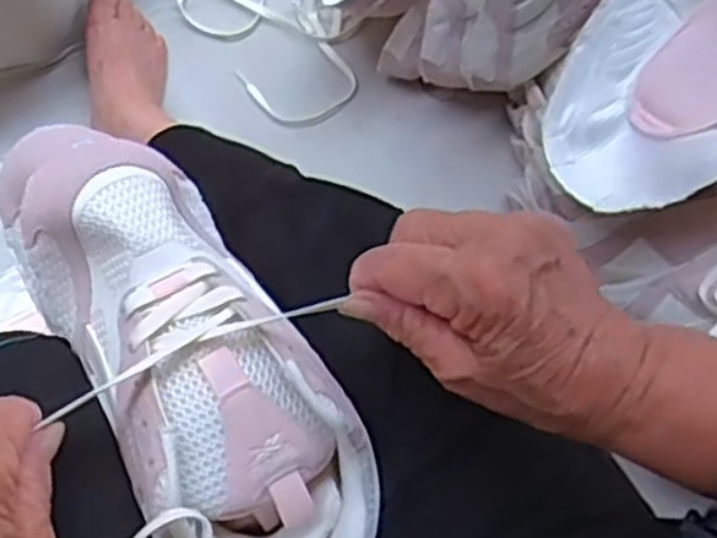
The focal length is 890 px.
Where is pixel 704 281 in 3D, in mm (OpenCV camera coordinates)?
(246, 8, 701)

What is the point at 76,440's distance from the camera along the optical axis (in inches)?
15.36

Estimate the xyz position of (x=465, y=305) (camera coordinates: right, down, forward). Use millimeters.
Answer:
(36, 13, 331)

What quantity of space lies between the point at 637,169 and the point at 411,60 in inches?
9.55

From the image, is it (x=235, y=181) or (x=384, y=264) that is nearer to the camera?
(x=384, y=264)

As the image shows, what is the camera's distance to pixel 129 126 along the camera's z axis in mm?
736

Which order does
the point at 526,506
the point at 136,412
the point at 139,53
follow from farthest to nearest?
the point at 139,53 > the point at 526,506 > the point at 136,412

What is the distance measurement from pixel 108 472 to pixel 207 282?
97 millimetres

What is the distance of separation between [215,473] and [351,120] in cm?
53.8

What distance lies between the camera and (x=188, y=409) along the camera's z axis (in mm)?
380

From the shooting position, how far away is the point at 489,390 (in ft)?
1.136

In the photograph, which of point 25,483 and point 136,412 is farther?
point 136,412

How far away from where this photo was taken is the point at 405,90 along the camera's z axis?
0.872 metres

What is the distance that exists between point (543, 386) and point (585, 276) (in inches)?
1.91

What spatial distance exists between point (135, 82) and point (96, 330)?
41.3cm

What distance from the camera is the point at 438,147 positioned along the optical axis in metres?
0.872

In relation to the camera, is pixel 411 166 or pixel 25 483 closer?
pixel 25 483

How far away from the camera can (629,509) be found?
1.370ft

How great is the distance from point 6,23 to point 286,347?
541 mm

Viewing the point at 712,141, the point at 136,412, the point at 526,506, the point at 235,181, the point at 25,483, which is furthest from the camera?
the point at 712,141

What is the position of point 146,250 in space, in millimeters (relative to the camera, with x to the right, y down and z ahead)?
(-98, -8, 398)

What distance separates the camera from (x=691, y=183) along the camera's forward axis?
0.646m

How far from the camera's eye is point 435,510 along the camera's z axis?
427 mm
